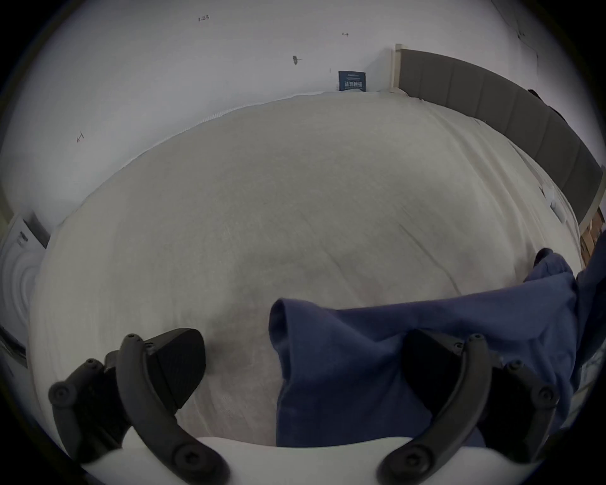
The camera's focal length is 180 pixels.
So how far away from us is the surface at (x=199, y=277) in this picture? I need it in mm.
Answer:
111
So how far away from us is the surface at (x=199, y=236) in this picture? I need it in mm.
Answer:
133
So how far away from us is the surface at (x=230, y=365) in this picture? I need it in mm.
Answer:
78
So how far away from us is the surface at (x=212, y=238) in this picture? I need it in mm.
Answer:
131
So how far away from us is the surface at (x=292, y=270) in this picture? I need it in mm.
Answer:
111
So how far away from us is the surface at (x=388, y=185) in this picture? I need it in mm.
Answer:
156
